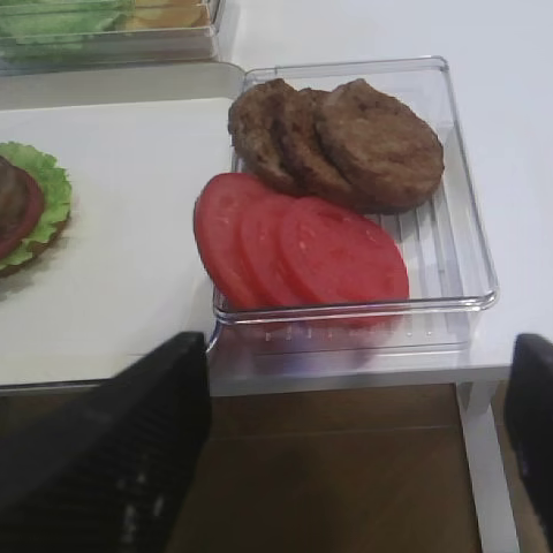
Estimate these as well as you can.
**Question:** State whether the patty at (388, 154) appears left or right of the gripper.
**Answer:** right

